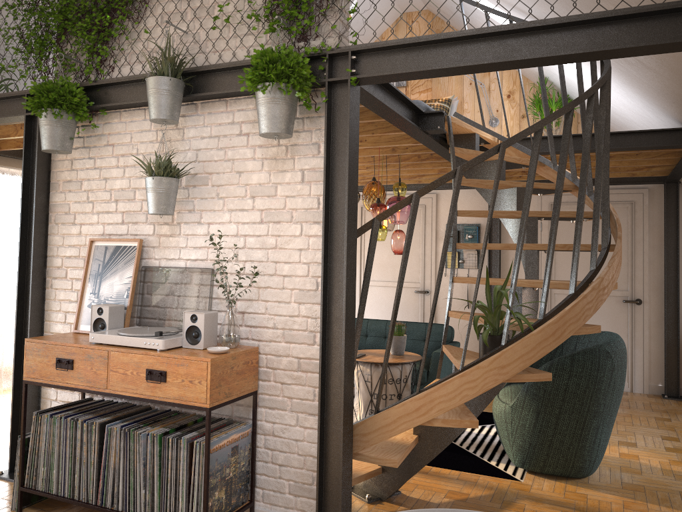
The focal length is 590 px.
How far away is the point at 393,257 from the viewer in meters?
7.90

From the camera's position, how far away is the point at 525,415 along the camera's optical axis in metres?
3.98

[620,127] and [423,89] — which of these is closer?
[620,127]

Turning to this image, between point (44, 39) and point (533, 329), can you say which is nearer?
point (533, 329)

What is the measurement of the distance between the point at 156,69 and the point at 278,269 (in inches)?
52.7

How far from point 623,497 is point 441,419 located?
1613mm

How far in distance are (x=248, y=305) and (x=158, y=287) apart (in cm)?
62

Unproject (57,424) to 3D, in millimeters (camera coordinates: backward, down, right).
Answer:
(-3189, 1044, -1532)

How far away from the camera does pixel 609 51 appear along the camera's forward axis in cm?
250

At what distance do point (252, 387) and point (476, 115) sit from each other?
5.41 m

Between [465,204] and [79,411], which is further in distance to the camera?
[465,204]

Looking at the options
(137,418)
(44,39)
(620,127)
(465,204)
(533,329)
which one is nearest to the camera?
(533,329)

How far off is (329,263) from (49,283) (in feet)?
6.74

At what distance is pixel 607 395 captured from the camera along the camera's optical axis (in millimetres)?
3847

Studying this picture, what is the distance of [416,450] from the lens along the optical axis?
3.44 metres

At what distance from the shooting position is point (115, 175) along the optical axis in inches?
145

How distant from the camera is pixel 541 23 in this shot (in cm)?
260

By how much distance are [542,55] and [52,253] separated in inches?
126

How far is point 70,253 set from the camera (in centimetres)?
382

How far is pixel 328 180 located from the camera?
9.91 ft

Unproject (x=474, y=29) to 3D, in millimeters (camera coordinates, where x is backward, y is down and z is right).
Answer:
(-2777, -946, 628)

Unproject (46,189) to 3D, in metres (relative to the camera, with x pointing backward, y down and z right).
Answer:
(-3.92, -0.28, -1.95)

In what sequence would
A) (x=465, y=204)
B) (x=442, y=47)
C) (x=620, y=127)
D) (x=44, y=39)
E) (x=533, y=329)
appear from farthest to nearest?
1. (x=465, y=204)
2. (x=620, y=127)
3. (x=44, y=39)
4. (x=533, y=329)
5. (x=442, y=47)
